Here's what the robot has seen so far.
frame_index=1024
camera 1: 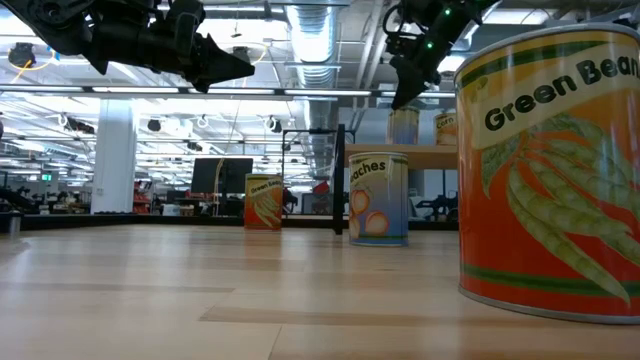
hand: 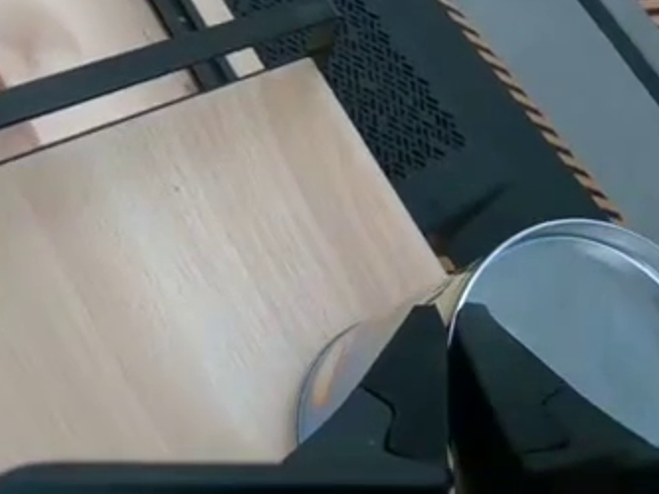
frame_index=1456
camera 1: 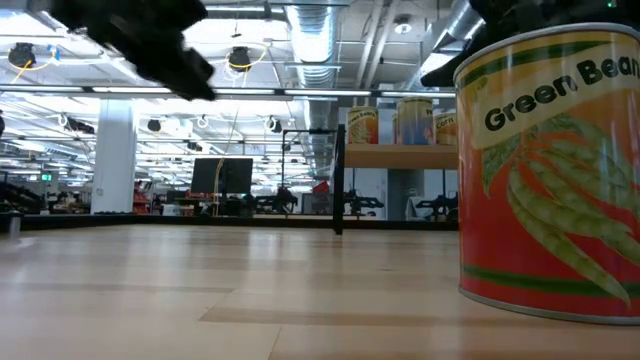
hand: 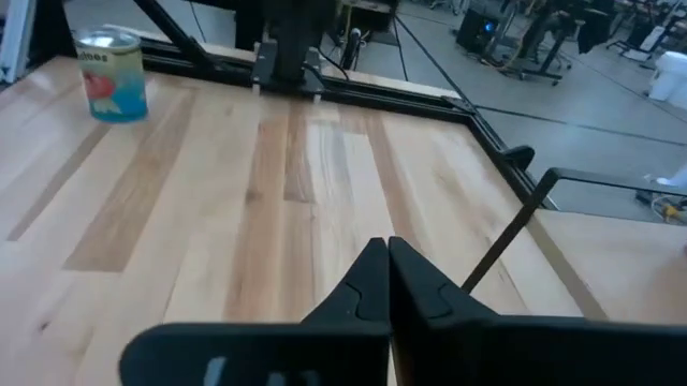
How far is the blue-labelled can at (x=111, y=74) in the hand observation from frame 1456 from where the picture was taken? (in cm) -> Looks like 41.8 centimeters.
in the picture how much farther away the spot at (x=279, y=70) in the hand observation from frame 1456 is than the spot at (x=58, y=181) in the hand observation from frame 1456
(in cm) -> Approximately 25.9 centimeters.
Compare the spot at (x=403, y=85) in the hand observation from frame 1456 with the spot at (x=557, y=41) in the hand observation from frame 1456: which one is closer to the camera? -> The spot at (x=403, y=85) in the hand observation from frame 1456 is closer.
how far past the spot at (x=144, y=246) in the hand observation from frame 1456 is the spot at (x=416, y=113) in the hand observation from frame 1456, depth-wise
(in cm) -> By about 37.0 centimeters.
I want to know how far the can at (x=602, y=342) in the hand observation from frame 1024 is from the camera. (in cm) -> Somewhere near 13.0 centimeters.
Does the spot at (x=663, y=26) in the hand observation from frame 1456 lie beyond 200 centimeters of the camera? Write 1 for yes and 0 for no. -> 1
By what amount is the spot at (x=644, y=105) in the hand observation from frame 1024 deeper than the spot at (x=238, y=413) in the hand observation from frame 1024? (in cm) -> The spot at (x=644, y=105) in the hand observation from frame 1024 is farther by 139.6 centimeters.
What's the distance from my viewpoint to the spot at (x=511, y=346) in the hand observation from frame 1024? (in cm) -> About 8.7 centimeters.
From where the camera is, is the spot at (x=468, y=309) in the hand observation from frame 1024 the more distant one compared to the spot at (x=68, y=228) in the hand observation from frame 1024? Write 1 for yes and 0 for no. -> 0
